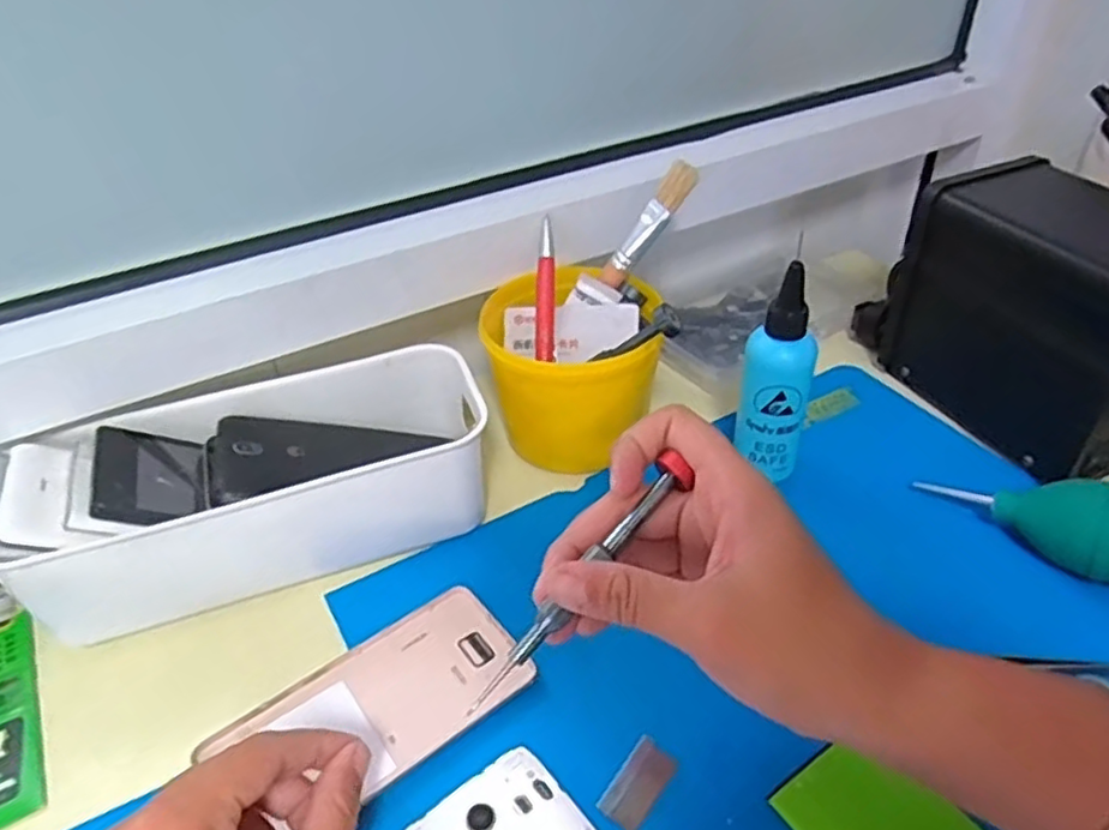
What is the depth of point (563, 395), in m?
0.432
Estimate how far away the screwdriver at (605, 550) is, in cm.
29.8
